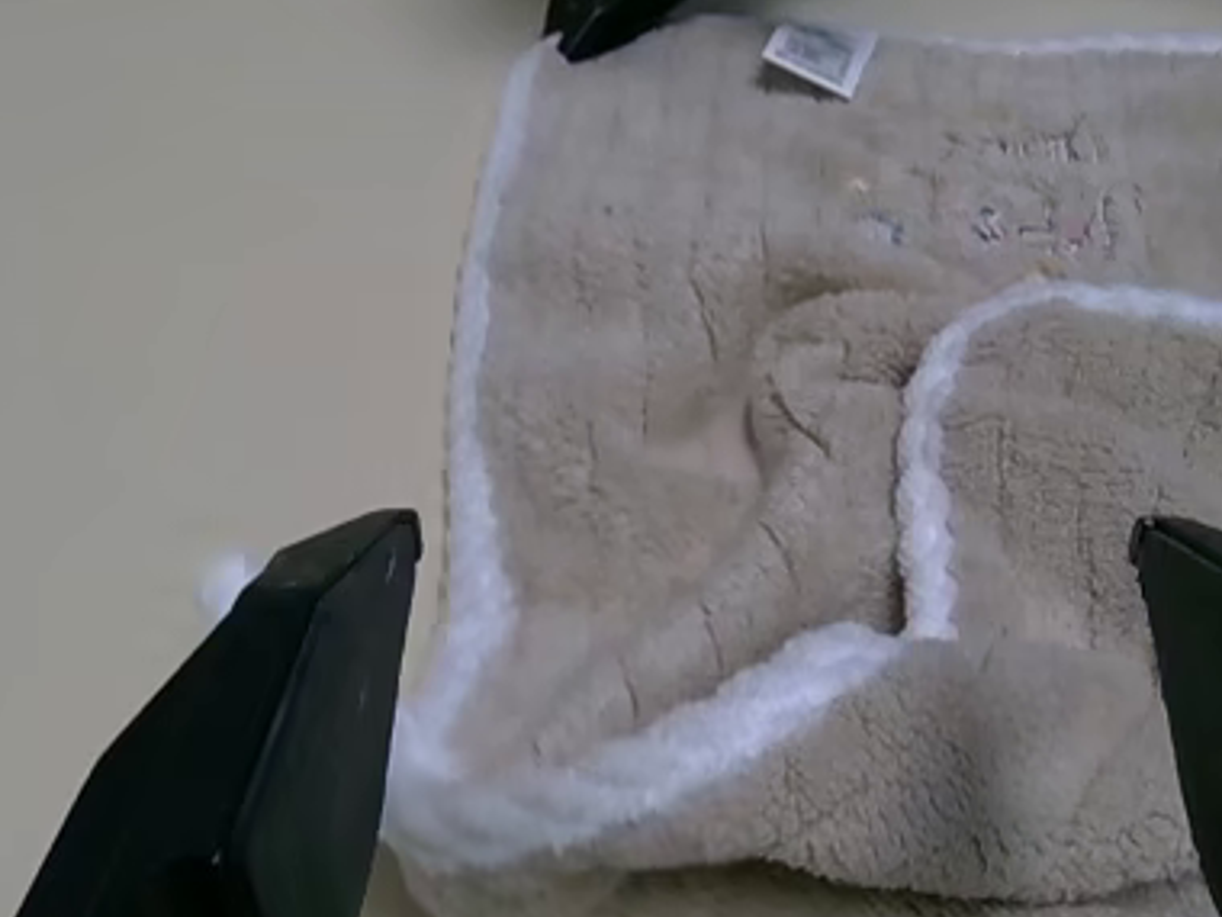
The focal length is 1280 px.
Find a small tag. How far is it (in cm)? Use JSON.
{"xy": [824, 56], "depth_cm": 33.7}
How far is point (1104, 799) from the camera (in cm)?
20.0
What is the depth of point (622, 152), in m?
0.299
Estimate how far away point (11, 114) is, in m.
0.326
